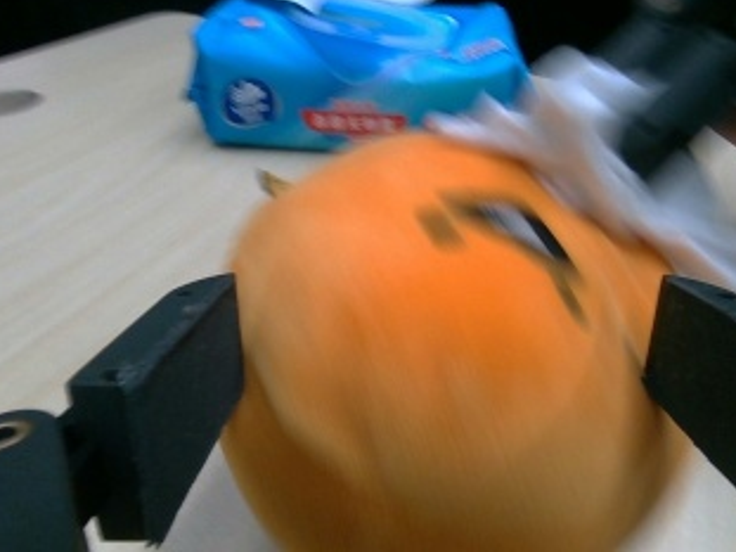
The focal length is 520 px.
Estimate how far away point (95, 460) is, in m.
0.060
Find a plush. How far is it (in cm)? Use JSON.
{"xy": [446, 425], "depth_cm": 8.9}
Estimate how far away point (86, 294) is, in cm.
22.1
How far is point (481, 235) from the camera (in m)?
0.107
